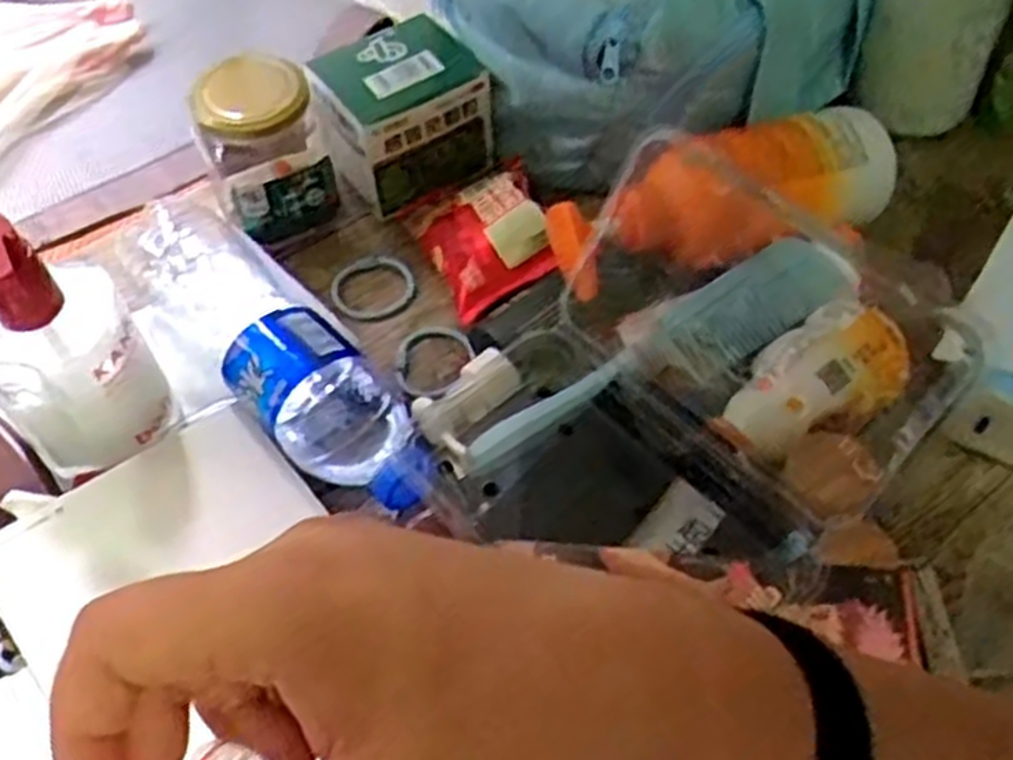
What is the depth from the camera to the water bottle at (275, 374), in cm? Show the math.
Edges: (121, 236), (420, 504)
True size across the line of sight ≈ 21.3 cm
Size in the image = √((420 - 121)² + (504 - 236)²) = 402 px
Focal length ≈ 950 px
Distance = focal length × true size / size in the image = 950 × 21.3 / 402 = 50.3 cm
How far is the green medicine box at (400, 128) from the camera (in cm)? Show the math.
Edges: (328, 146), (489, 80)
True size across the line of sight ≈ 10.8 cm
Size in the image = √((489 - 328)² + (146 - 80)²) = 174 px
Distance = focal length × true size / size in the image = 950 × 10.8 / 174 = 59.0 cm
